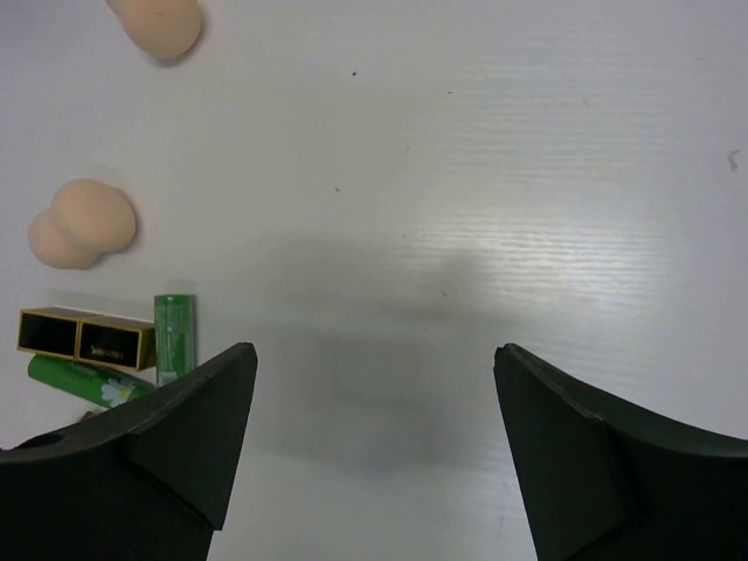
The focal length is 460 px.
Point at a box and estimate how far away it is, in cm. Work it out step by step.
Location: (91, 338)
Opposite edges: (20, 325), (154, 349)
Span in the image = sqrt((154 - 20)^2 + (349 - 325)^2) = 136 px
True span ≈ 7.6 cm
Depth = focal length * true span / span in the image = 460 * 7.6 / 136 = 25.7 cm
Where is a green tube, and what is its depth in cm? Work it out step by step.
Location: (102, 386)
Opposite edges: (84, 398), (93, 366)
Span in the image = sqrt((93 - 84)^2 + (398 - 366)^2) = 33 px
True span ≈ 1.8 cm
Depth = focal length * true span / span in the image = 460 * 1.8 / 33 = 25.1 cm
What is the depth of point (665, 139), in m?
0.214
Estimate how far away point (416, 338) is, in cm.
23.4
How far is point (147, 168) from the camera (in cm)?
25.5
